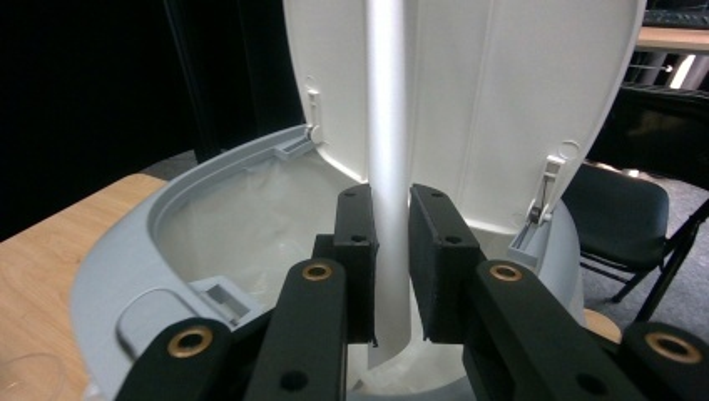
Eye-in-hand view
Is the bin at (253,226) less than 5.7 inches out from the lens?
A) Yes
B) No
B
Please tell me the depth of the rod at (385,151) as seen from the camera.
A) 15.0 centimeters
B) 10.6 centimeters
B
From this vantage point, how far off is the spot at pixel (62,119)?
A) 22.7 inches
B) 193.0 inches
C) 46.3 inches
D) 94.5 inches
C
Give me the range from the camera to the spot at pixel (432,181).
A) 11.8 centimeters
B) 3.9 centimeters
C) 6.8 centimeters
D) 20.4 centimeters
D
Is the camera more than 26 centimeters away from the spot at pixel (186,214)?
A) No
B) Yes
A
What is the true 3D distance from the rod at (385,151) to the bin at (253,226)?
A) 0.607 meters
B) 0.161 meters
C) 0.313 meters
B
